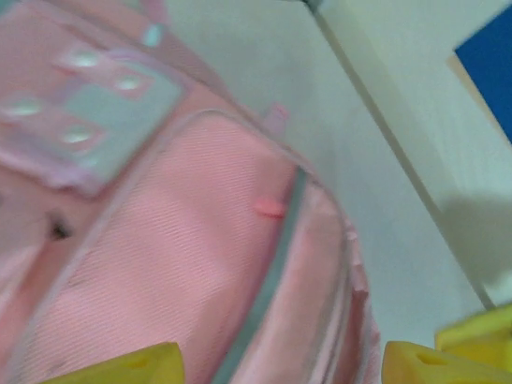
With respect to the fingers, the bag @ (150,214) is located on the left.
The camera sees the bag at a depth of 8 inches.
